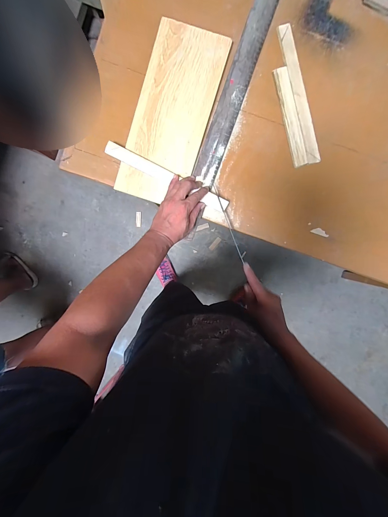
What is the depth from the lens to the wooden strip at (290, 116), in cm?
49.7
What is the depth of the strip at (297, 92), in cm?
49.4
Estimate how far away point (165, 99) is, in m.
0.492
